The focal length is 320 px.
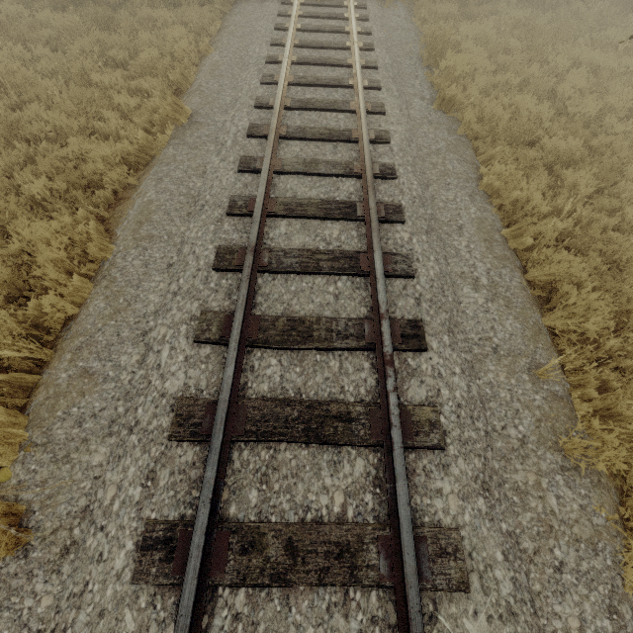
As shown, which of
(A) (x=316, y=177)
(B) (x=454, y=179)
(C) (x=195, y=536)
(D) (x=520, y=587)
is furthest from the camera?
(B) (x=454, y=179)

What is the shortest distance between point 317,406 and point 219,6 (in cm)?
1262

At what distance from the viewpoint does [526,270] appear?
491 centimetres

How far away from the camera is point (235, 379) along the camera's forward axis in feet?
10.2

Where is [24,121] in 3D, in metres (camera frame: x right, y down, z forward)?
(-5.49, -3.67, 5.95)

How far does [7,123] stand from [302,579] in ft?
27.9

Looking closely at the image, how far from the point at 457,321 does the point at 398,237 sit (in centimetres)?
139

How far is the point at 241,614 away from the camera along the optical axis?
2.27 metres

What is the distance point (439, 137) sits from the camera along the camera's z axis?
596 cm

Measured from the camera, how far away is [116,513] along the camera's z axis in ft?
8.50

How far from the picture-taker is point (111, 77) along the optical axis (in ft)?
23.2

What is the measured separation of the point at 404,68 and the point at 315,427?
337 inches

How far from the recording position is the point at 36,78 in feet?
23.1

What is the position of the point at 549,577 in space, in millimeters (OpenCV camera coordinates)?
(1884, 2108, 2561)

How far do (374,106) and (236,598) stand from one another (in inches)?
291

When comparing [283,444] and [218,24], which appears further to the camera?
[218,24]

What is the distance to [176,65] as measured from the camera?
7.55 metres

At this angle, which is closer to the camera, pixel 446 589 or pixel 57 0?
pixel 446 589

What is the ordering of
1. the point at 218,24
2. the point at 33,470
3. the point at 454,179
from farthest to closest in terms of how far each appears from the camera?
the point at 218,24 > the point at 454,179 > the point at 33,470

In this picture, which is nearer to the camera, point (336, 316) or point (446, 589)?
point (446, 589)

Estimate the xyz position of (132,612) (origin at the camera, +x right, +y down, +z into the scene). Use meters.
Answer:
(-1.32, 2.11, 2.26)

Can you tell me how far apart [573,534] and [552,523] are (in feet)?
0.57

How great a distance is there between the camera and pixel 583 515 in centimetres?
280
